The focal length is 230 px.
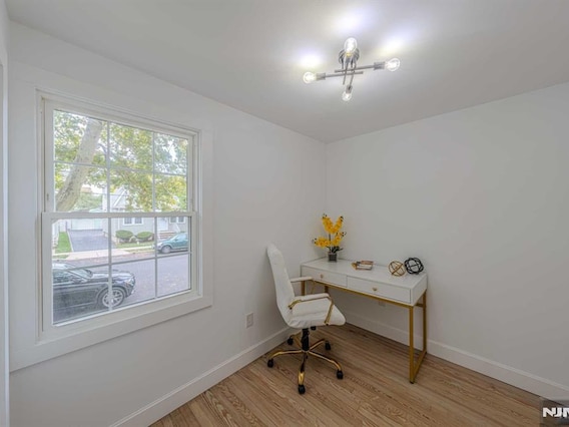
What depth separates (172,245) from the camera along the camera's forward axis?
1.80 meters

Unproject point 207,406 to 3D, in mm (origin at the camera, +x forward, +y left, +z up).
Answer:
(1707, 565, -1416)

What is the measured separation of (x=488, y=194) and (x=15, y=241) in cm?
322

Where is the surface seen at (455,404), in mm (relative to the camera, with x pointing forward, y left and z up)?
(1716, -1247, -1394)

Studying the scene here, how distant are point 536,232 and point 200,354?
280cm

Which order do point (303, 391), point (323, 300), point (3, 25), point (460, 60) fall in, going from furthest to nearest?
point (323, 300)
point (303, 391)
point (460, 60)
point (3, 25)

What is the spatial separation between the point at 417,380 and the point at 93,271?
2.56m

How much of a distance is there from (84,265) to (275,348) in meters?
1.88

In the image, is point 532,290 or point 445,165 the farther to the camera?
point 445,165

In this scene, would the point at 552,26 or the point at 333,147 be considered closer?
the point at 552,26

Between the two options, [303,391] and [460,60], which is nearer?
[460,60]

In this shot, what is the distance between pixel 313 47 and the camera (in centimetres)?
131

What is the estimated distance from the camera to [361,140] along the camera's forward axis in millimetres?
2817

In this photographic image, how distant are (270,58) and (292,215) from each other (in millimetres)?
1591

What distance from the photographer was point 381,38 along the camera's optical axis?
4.08 feet

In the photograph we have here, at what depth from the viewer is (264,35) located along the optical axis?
123 cm

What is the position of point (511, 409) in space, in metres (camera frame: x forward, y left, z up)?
(1.67, -1.61, -1.39)

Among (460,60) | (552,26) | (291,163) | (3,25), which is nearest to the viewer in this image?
(3,25)

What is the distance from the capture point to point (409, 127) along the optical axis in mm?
2446

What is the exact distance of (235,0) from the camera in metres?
1.03

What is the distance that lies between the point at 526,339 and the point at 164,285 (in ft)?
9.37

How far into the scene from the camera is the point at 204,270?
188 cm

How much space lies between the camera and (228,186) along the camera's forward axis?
6.76 feet
